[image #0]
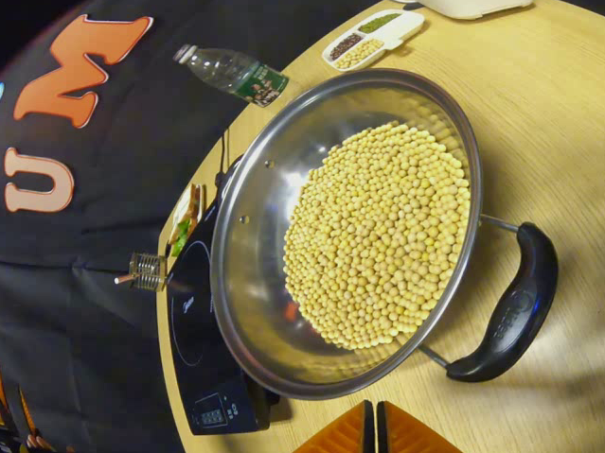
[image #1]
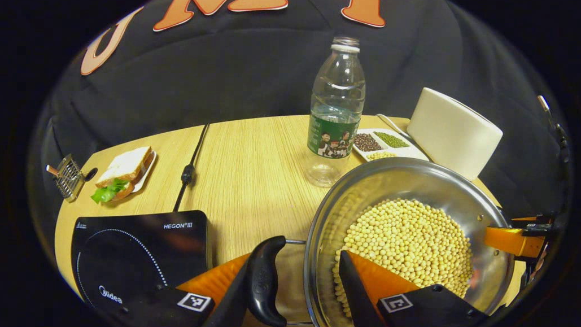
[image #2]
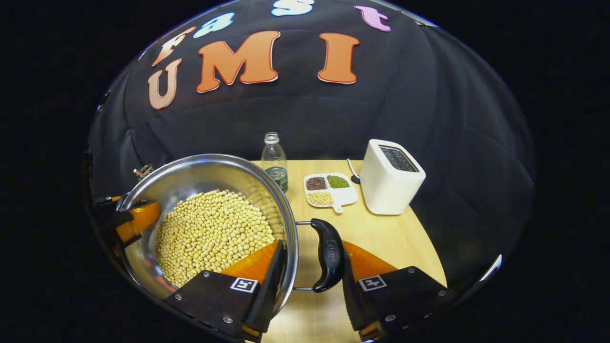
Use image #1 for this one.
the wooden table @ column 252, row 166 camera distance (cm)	27.8
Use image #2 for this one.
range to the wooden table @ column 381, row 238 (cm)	30.8
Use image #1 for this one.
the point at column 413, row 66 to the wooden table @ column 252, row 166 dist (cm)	52.4
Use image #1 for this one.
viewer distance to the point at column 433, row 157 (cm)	31.5
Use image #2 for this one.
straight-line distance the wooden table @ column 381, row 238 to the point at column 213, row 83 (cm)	78.8
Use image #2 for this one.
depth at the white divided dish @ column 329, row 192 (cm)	43.6
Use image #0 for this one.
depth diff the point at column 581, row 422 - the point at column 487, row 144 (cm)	-11.3
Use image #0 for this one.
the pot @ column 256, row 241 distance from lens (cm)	30.3
